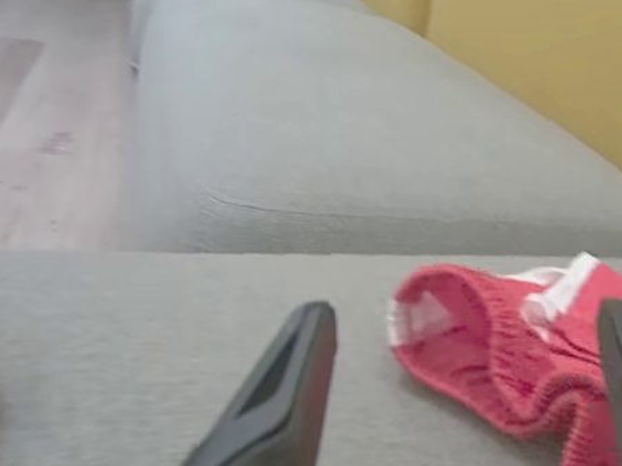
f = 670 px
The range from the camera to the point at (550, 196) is 64cm.
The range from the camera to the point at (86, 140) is 151cm.
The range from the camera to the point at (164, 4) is 130cm.
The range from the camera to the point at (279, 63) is 86cm.
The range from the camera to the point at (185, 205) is 58cm.
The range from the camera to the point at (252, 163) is 60cm.
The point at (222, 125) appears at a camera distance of 67cm.
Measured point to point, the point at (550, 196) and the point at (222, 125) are 32cm apart.
